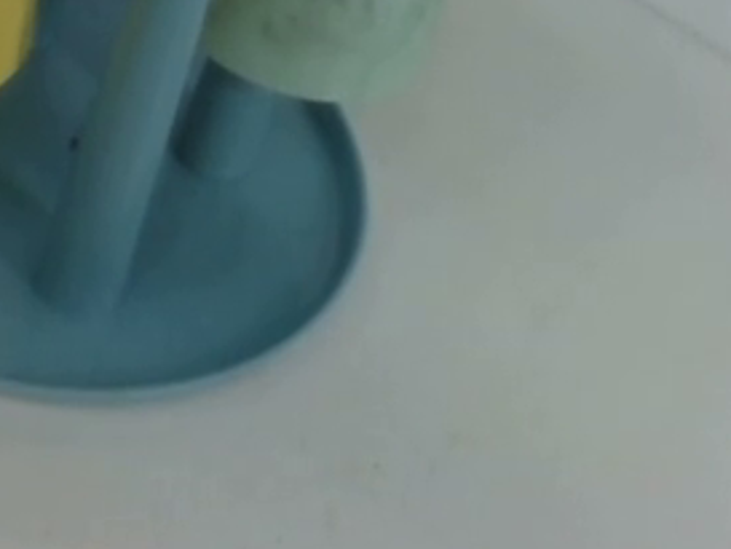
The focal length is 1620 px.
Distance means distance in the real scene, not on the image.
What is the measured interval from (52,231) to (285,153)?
0.325 ft

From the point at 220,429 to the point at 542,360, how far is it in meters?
0.107

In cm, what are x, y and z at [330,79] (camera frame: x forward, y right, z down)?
(42.6, -0.9, -5.1)

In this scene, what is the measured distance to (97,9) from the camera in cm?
49.0

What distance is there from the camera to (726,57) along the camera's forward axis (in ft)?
2.022

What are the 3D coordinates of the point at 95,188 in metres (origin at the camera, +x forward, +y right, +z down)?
(0.397, -0.066, -0.021)

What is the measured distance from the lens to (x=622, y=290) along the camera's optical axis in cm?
50.8

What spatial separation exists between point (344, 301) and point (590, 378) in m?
0.077

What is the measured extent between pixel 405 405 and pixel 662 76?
206mm

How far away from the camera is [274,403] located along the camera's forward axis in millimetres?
430

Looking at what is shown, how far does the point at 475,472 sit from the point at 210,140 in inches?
4.78

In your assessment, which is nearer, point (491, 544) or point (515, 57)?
point (491, 544)

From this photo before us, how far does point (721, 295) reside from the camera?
1.715 ft

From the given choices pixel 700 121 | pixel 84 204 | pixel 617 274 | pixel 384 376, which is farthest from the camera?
pixel 700 121

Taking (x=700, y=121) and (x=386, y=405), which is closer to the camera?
(x=386, y=405)

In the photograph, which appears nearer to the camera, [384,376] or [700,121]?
[384,376]

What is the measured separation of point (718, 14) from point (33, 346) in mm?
320

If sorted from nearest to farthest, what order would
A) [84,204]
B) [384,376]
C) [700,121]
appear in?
[84,204] < [384,376] < [700,121]

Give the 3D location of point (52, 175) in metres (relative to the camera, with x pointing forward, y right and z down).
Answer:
(0.457, -0.089, -0.028)

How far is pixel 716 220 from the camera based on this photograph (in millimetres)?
548

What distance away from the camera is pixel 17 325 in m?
0.414

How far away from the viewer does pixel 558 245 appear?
0.512 metres

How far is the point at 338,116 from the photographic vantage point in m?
0.505
